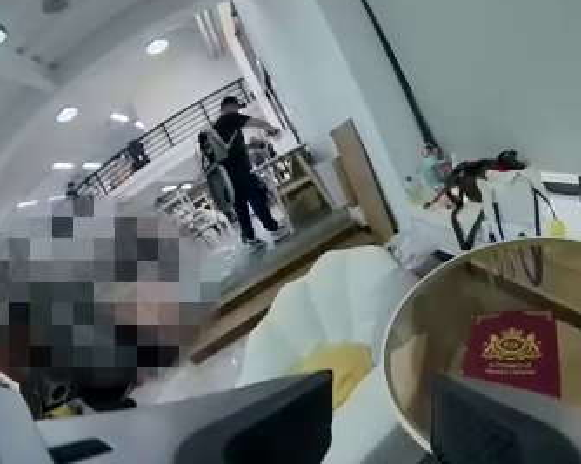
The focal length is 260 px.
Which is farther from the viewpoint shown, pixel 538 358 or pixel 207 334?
pixel 207 334

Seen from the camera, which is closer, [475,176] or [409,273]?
[409,273]

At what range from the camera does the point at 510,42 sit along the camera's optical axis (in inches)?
21.32

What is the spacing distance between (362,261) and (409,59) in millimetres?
1052

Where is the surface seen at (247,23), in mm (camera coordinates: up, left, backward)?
(2648, 724, -3066)

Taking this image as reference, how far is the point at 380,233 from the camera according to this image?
218.2cm

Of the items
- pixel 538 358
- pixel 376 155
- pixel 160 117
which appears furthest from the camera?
pixel 160 117

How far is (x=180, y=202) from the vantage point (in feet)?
24.001

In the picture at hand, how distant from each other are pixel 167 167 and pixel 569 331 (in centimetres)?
876.0

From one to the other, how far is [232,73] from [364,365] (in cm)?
867.3

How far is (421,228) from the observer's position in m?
1.427

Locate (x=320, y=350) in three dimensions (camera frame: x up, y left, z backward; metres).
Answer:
(-0.502, -0.108, -1.066)

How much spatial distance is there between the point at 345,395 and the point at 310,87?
2.203 meters

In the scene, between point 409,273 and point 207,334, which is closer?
point 409,273

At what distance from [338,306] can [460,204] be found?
746 millimetres

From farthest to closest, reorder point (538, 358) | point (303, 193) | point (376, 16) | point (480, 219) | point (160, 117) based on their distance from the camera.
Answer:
point (160, 117) > point (303, 193) > point (376, 16) > point (480, 219) > point (538, 358)

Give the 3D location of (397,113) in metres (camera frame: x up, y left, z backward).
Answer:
(0.683, -0.562, -1.332)

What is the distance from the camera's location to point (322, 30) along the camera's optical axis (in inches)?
52.52

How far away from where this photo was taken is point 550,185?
685mm

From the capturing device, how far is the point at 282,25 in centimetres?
192.8

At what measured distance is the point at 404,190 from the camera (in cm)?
141.5

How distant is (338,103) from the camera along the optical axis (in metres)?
1.715

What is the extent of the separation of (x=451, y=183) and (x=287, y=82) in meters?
2.334
